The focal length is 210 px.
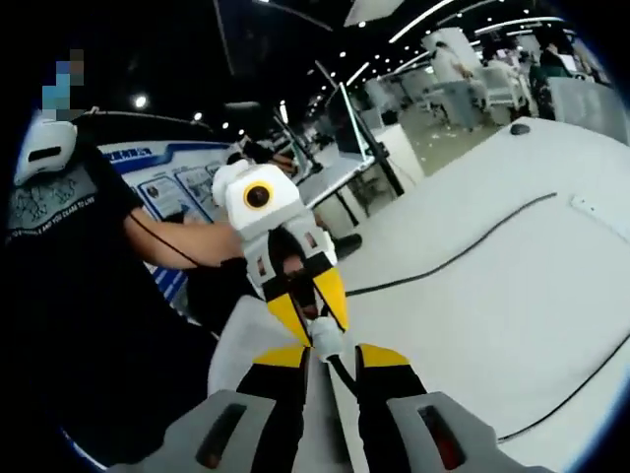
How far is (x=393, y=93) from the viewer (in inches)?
152.08

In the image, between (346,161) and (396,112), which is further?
(396,112)

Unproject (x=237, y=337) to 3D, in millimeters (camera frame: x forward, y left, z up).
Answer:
(303, 145, -154)

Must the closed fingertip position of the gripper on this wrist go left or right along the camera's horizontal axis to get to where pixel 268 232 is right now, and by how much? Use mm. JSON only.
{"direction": "left", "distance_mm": 61}

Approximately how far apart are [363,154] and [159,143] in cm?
260.0

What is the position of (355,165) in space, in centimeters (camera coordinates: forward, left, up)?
(58.6, -9.3, 23.8)

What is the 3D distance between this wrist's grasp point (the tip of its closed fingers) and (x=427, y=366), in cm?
19.3

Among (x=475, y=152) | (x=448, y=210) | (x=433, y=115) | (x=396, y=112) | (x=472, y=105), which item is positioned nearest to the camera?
(x=448, y=210)

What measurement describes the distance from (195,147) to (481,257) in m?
3.48

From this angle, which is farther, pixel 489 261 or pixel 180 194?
pixel 180 194

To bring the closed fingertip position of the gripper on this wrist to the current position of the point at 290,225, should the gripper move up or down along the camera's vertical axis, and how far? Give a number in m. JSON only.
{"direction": "up", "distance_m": 0.081}

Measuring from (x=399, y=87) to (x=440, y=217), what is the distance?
16.825 feet

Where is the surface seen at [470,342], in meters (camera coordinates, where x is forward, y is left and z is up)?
(0.205, -0.193, -0.129)

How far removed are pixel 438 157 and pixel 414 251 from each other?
2624 millimetres

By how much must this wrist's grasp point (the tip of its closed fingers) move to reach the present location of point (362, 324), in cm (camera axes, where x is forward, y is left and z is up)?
(22.1, -6.3, -7.9)

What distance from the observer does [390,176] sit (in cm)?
71.5

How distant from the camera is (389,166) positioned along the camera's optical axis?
0.69m

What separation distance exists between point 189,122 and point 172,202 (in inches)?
75.22

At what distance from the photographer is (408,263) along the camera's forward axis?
392 millimetres

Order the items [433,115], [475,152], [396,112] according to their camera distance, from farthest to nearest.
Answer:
1. [396,112]
2. [433,115]
3. [475,152]

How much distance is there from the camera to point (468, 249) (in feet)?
1.04

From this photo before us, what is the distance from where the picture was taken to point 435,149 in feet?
8.40

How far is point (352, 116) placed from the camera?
47.0 centimetres

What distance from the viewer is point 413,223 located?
0.48 metres

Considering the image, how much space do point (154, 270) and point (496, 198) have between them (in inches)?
70.01

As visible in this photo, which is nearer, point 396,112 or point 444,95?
point 444,95

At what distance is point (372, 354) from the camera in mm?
90
